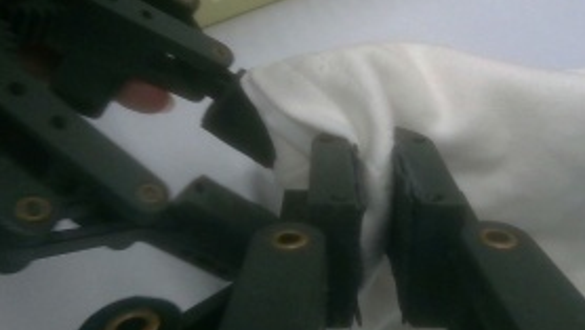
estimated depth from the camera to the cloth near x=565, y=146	4.3 in
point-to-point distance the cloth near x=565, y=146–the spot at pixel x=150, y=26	4.6 in
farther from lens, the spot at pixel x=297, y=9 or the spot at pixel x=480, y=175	The spot at pixel x=297, y=9
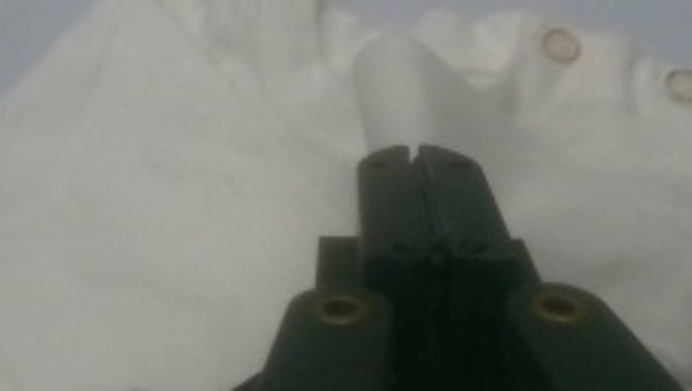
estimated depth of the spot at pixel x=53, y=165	7.9 in
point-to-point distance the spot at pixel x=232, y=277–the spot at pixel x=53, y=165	2.7 in
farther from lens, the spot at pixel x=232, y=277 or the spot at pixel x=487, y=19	The spot at pixel x=487, y=19
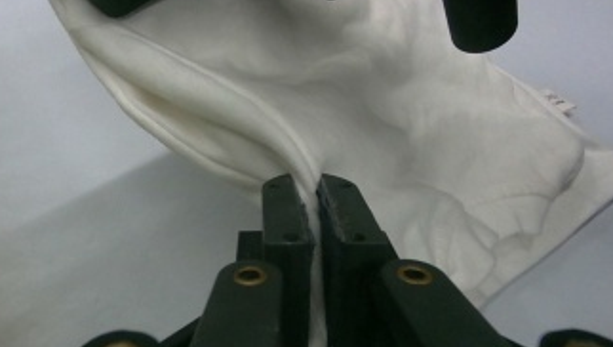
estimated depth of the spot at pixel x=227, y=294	2.6 in
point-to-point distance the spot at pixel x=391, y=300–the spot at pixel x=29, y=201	6.8 in
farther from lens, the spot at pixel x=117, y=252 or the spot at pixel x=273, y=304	The spot at pixel x=117, y=252
